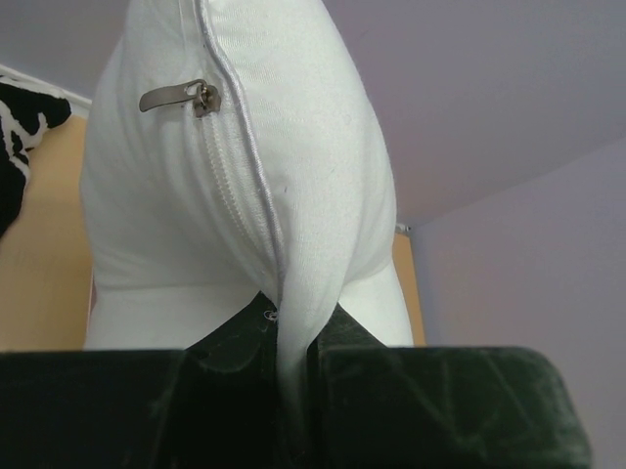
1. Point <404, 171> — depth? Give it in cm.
77.5 cm.
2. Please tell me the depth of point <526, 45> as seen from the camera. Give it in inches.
20.1 in.
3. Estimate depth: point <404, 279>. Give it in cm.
91.8 cm.
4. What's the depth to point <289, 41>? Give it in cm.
11.5 cm.
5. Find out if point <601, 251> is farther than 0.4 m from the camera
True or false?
True.
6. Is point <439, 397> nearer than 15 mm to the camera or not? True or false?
False.
